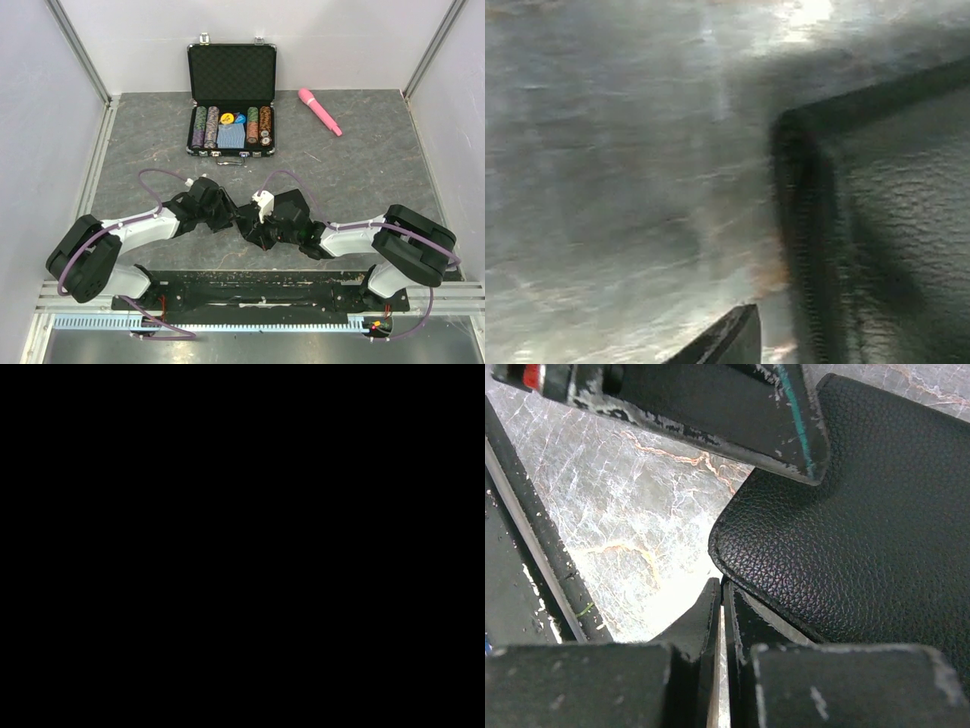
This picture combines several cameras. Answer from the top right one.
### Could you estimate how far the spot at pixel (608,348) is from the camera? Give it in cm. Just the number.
15.2

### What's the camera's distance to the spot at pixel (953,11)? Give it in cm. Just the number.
15.9

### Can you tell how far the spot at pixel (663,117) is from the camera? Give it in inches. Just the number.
5.3

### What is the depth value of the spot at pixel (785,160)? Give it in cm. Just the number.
14.1

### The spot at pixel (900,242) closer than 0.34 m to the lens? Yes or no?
yes

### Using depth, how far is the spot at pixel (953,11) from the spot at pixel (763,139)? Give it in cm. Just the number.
6.0

